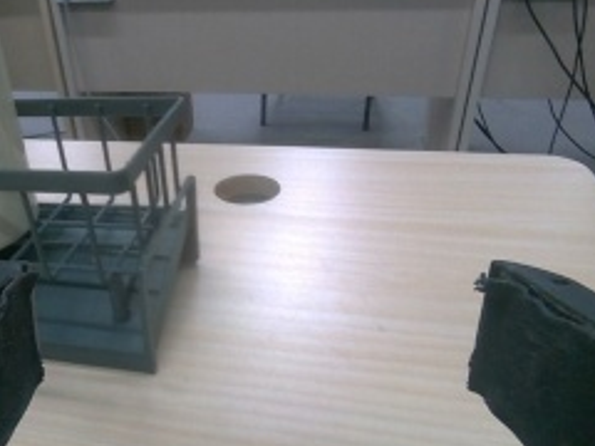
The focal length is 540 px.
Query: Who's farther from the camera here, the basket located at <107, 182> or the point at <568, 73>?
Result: the point at <568, 73>
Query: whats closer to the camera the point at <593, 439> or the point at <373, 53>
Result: the point at <593, 439>
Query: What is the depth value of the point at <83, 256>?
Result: approximately 29.1 cm
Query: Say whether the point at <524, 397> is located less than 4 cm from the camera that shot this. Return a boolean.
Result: false
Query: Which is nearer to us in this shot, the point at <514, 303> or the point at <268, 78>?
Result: the point at <514, 303>
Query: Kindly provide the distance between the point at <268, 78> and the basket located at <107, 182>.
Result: approximately 147.2 cm
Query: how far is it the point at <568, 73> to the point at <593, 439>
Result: approximately 157.8 cm
